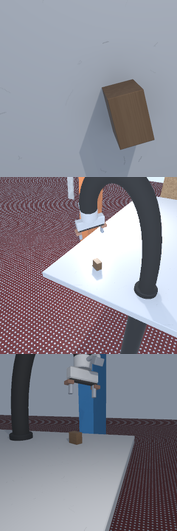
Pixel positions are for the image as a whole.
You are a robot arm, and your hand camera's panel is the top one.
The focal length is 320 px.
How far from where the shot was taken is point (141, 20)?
10.06 inches

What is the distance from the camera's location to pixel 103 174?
28.3cm

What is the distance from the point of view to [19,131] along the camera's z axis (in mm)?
269

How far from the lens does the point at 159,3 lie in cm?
25.3

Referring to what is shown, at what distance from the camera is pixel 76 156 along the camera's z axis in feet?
0.910

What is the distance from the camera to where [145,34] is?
0.847 feet

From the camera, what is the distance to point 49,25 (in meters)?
0.253

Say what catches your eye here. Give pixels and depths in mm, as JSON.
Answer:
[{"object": "block", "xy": [128, 114], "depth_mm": 229}]

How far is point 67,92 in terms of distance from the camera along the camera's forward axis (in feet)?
0.868
